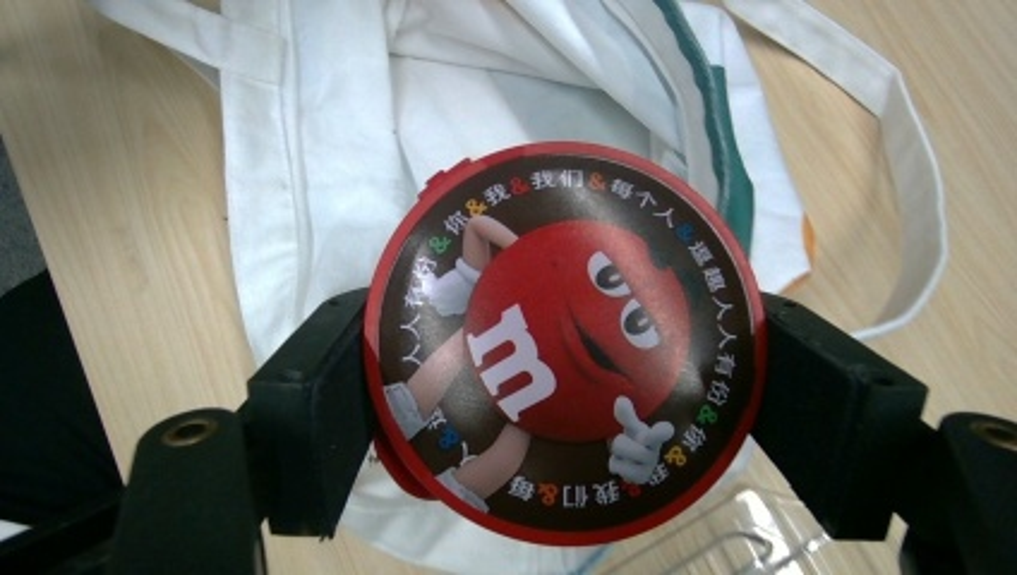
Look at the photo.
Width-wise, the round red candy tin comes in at 6.1 cm.
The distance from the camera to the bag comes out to 27.6 cm.
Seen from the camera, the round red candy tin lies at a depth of 7.9 cm.
